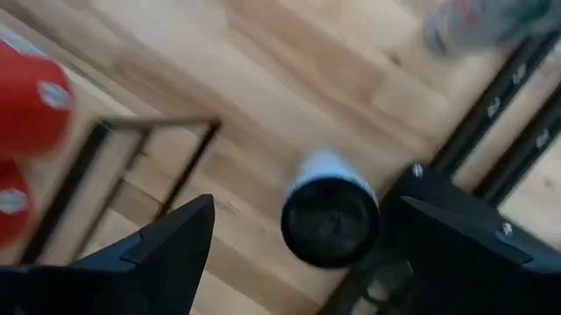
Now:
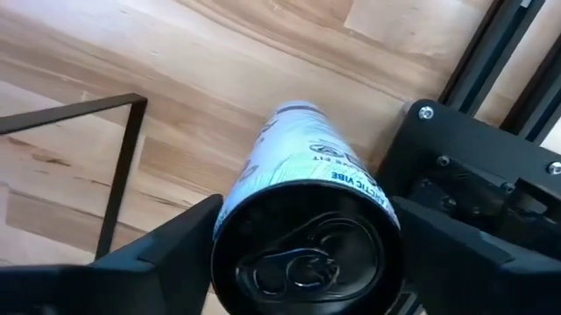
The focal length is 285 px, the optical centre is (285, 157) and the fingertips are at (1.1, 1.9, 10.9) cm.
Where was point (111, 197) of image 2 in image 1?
[174, 190]
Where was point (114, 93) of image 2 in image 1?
[201, 112]
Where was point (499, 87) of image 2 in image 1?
[473, 163]
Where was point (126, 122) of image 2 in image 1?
[203, 136]
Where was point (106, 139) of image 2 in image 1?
[184, 145]
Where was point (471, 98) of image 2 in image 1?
[451, 167]
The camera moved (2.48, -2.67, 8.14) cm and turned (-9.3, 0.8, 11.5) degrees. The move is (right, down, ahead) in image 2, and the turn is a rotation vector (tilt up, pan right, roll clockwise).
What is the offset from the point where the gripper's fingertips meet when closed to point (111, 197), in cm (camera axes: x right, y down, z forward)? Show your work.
In image 1: (174, 190)
Lens distortion: small
With the camera's turn undone = (174, 190) rotated by (9.3, -0.8, -11.5) degrees = (175, 166)
Parallax in x = 175 - 111 = 64 px
Pixels from centre = 175 - 285 = -110 px
Depth = (focal length * move right - pixels from centre * move ahead) / parallax = (285 * 2.48 - (-110) * 8.14) / 64 = (706.8 - (-895.4)) / 64 = 1602.2 / 64 = 25.0 cm
Right of the camera: about -15.5 cm
Down from the camera: about 3.6 cm
From the fingertips = (right, down, depth) - fingertips = (-15.5, 3.6, 25.0) - (1.1, 1.9, 10.9) = (-16.6, 1.7, 14.1) cm
Is that point where the fingertips would close? no
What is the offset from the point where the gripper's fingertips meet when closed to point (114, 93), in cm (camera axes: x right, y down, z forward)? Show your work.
In image 1: (201, 112)
Lens distortion: small
With the camera's turn undone = (201, 112) rotated by (9.3, -0.8, -11.5) degrees = (181, 82)
Parallax in x = 181 - 114 = 67 px
Pixels from centre = 181 - 285 = -104 px
Depth = (focal length * move right - pixels from centre * move ahead) / parallax = (285 * 2.48 - (-104) * 8.14) / 67 = (706.8 - (-846.56)) / 67 = 1553.36 / 67 = 23.2 cm
Right of the camera: about -14.2 cm
Down from the camera: about -5.3 cm
From the fingertips = (right, down, depth) - fingertips = (-14.2, -5.3, 23.2) - (1.1, 1.9, 10.9) = (-15.3, -7.2, 12.3) cm
Is that point where the fingertips would close? no
